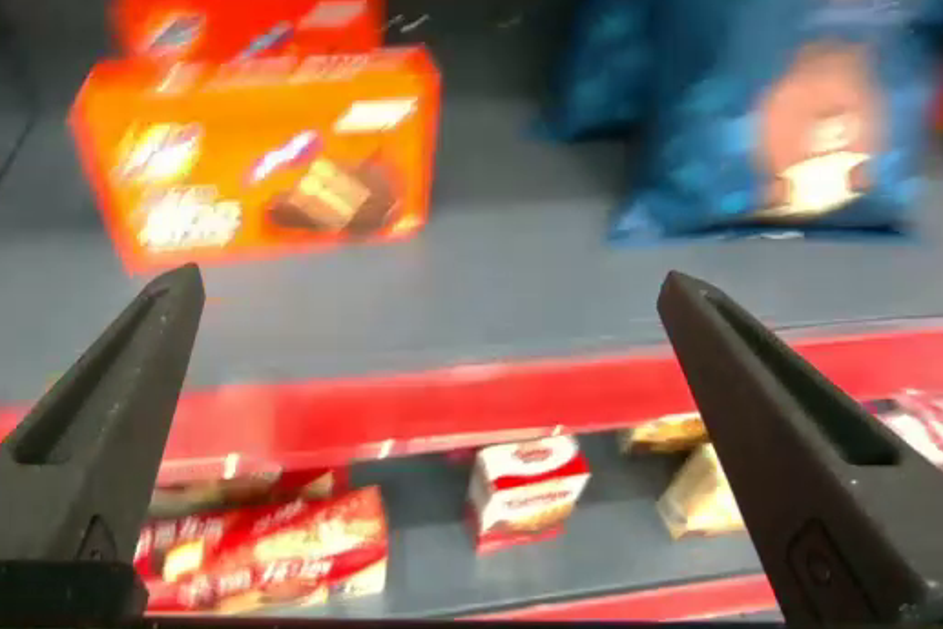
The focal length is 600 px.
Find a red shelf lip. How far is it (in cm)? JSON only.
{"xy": [325, 422], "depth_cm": 31.2}
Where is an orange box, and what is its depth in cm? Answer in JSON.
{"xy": [259, 155], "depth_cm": 33.8}
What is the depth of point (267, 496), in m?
0.642
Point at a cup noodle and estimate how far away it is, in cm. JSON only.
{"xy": [531, 474], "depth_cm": 58.9}
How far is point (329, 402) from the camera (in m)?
0.306
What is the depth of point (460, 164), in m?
0.458
